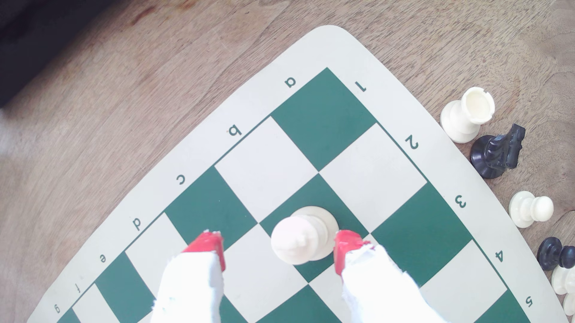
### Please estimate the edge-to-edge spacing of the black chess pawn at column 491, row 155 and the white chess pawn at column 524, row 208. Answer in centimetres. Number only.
1.4

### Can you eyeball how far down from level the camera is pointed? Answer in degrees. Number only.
77

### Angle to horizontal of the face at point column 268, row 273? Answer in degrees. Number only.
0

